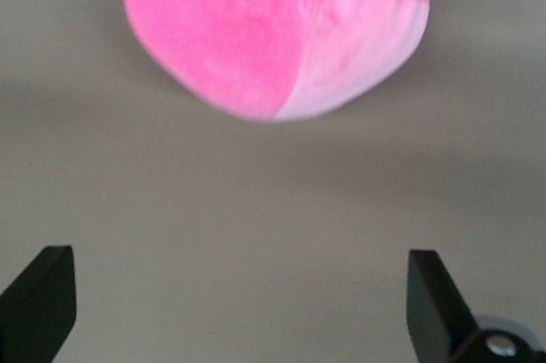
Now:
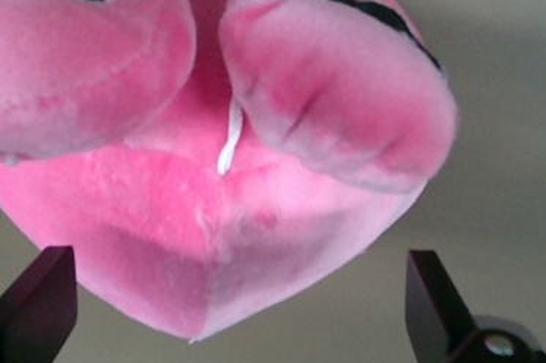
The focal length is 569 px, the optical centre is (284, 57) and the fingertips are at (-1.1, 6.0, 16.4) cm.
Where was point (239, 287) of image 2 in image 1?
[316, 61]
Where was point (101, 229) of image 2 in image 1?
[237, 25]
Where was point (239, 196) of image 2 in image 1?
[321, 1]
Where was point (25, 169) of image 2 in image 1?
out of view
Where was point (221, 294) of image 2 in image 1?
[307, 63]
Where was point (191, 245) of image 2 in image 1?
[294, 28]
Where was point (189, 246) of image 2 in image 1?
[293, 29]
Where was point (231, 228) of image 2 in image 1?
[317, 18]
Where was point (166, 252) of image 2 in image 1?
[278, 35]
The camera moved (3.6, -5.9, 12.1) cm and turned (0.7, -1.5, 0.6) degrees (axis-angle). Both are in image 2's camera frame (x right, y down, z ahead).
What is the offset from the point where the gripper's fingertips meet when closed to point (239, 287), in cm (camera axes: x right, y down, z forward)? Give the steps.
Match in image 1: (316, 61)
Lens distortion: small
Without the rotation = (316, 61) rotated by (-0.7, 1.5, -0.6) degrees = (331, 68)
Parallax in y = 68 - 287 = -219 px
Pixels from centre = 68 - 57 = 11 px
Depth = (focal length * move down - pixels from centre * move ahead) / parallax = (569 * (-5.9) - 11 * 12.1) / (-219) = (-3357.1 - 133.1) / (-219) = -3490.2 / (-219) = 15.9 cm
Right of the camera = (x - centre x) * depth / focal length = (239 - 284) * 15.9 / 569 = -1.3 cm
Down from the camera = (y - centre y) * depth / focal length = (287 - 57) * 15.9 / 569 = 6.4 cm
Offset = (right, down, depth) - fingertips = (-1.3, 6.4, 15.9) - (-1.1, 6.0, 16.4) = (-0.2, 0.4, -0.5) cm
Would closing now pinch that exact spot? yes
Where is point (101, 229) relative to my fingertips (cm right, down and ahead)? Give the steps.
Match in image 1: (237, 25)
Lens distortion: small
Without the rotation = (237, 25) rotated by (-0.7, 1.5, -0.6) degrees = (252, 32)
Parallax in y = 32 - 229 = -197 px
Pixels from centre = 32 - 57 = -25 px
Depth = (focal length * move down - pixels from centre * move ahead) / parallax = (569 * (-5.9) - (-25) * 12.1) / (-197) = (-3357.1 - (-302.5)) / (-197) = -3054.6 / (-197) = 15.5 cm
Right of the camera = (x - centre x) * depth / focal length = (101 - 284) * 15.5 / 569 = -5.0 cm
Down from the camera = (y - centre y) * depth / focal length = (229 - 57) * 15.5 / 569 = 4.7 cm
Offset = (right, down, depth) - fingertips = (-5.0, 4.7, 15.5) - (-1.1, 6.0, 16.4) = (-3.9, -1.3, -0.9) cm
Would closing now pinch that exact spot? maybe
